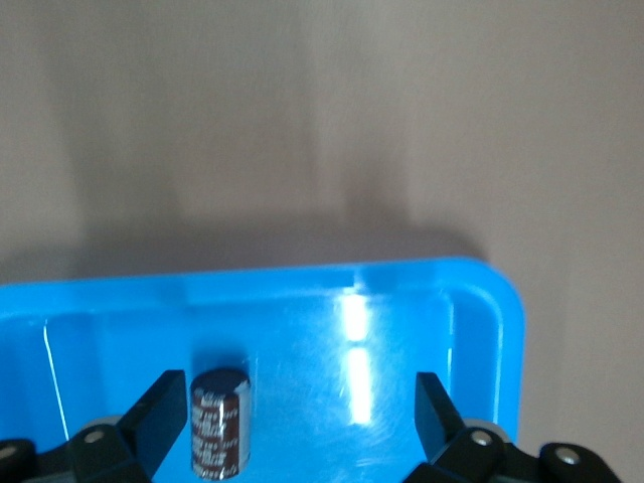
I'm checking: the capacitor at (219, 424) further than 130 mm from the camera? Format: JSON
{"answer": true}
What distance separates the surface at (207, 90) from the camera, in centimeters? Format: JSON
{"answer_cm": 18.1}
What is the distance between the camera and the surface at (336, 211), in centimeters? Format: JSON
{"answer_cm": 19.8}
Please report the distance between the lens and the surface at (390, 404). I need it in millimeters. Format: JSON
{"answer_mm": 222}
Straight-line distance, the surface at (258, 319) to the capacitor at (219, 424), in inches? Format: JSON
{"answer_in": 2.1}
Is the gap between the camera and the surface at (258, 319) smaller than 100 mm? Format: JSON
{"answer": false}
